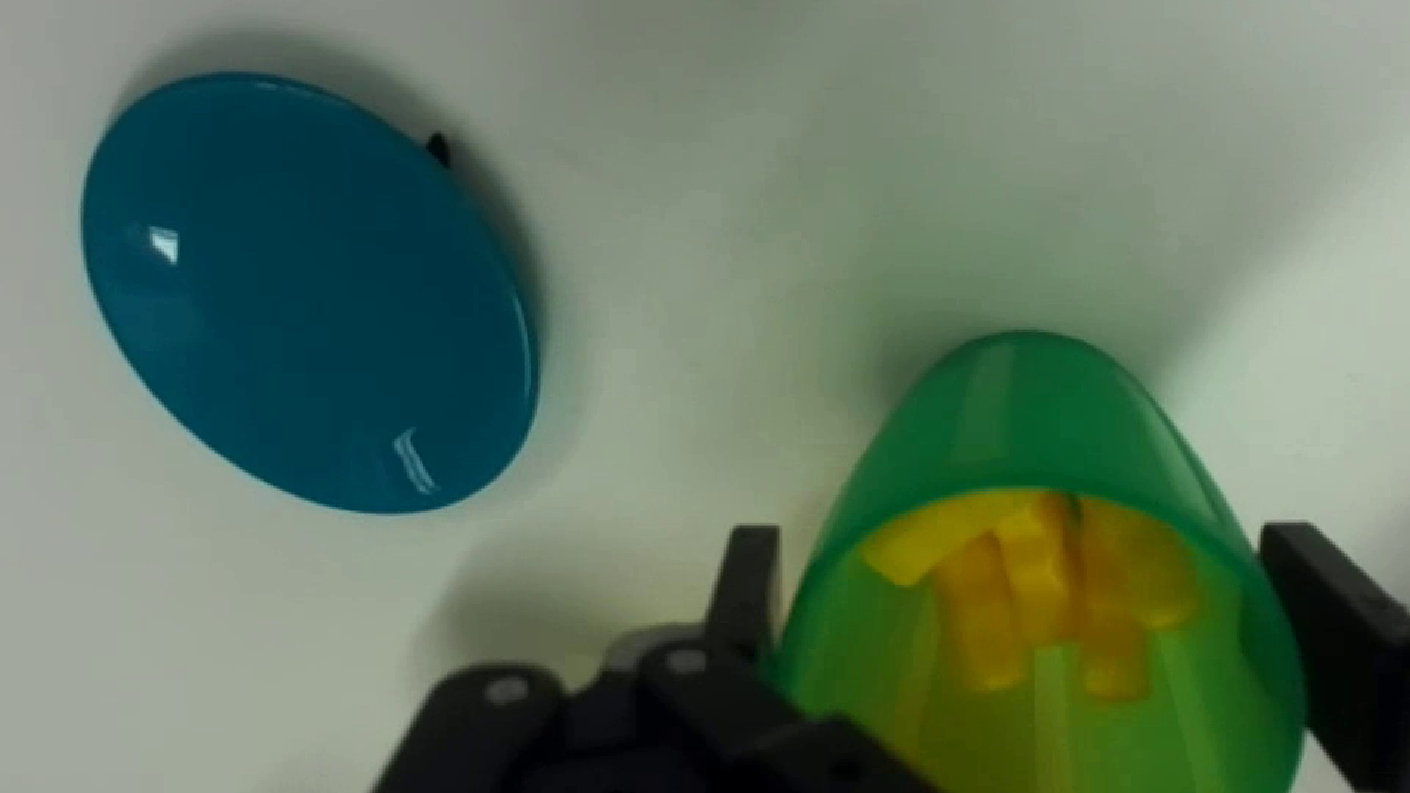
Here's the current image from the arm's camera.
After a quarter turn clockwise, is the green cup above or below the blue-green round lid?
below
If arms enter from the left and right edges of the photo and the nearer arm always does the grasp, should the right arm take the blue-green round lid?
no
